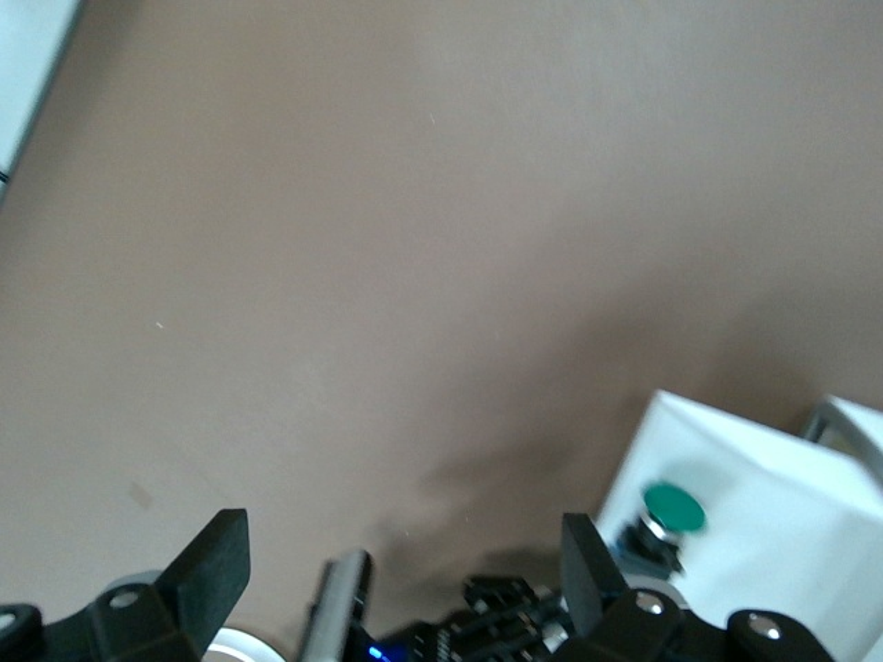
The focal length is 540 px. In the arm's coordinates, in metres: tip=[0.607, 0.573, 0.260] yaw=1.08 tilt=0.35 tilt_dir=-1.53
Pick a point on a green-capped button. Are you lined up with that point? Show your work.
Green-capped button: at (685, 516)
Spot straight below the gripper: (533, 316)
Error right in the image ≈ 0.110 m
Error up in the image ≈ -0.101 m
Image right, in the arm's axes = (cos(yaw), sin(yaw)) = (cos(1.08), sin(1.08)) = (0.471, 0.882)
Image up, in the arm's axes = (-sin(yaw), cos(yaw)) = (-0.882, 0.471)
Move = error right * image right + error up * image up = 0.110 * (0.471, 0.882) + (-0.101) * (-0.882, 0.471) = (0.141, 0.049) m
Target = tip + move = (0.607, 0.573) + (0.141, 0.049) = (0.748, 0.622) m
Length of the move = sqrt(0.141^2 + 0.049^2) = 0.149 m
Lined up (within 0.02 m)? 0.149 >= 0.02, so no
